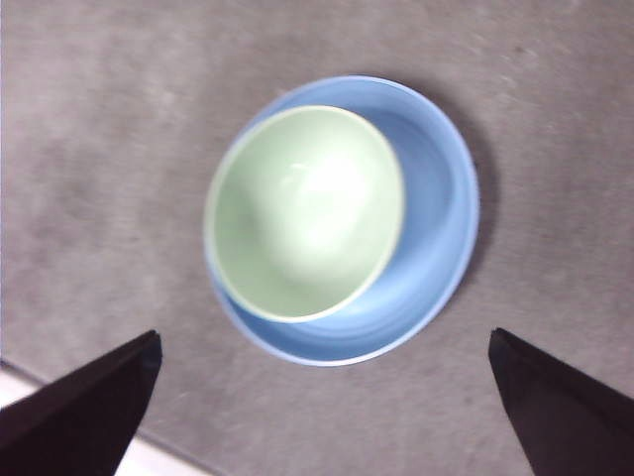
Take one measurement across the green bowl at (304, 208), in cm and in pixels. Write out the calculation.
True span ≈ 13.9 cm
Opposite edges: (218, 277), (390, 147)
Span in the image = √((390 - 218)² + (277 - 147)²) = 216 px
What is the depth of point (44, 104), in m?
0.499
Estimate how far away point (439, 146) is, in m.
0.297
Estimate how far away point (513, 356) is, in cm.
10.6
